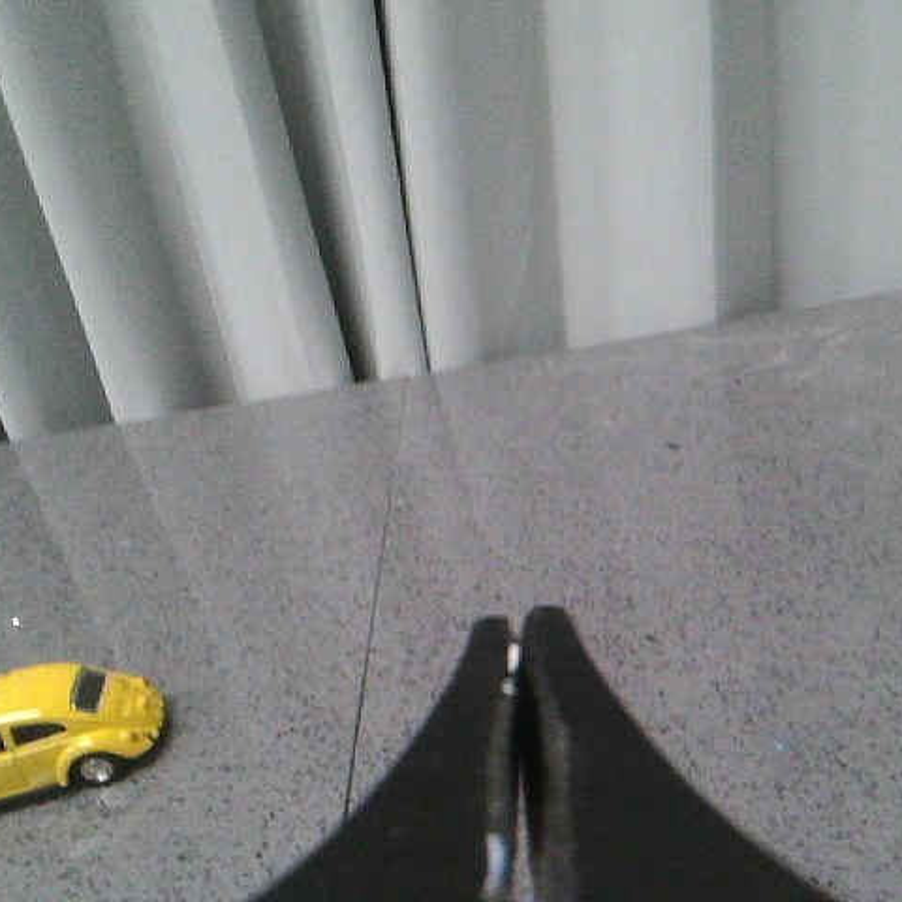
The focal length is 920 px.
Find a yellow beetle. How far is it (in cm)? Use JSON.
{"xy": [44, 724], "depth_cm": 35.8}
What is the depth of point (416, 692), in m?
0.384
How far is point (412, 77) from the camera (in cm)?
61.7
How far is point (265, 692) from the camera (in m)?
0.401
